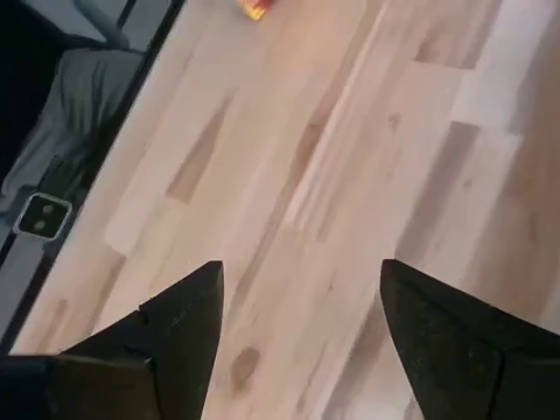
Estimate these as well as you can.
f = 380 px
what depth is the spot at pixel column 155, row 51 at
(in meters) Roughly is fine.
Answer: Maybe 0.42 meters.
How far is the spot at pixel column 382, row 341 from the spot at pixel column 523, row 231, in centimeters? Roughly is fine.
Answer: Close to 11 centimeters.
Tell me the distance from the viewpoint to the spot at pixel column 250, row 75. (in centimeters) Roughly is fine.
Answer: Roughly 35 centimeters from the viewpoint.
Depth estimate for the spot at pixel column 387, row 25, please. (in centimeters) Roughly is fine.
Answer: 30 centimeters.
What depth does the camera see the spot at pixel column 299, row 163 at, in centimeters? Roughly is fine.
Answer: I'd say 30 centimeters.
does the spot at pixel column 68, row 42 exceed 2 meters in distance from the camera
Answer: no
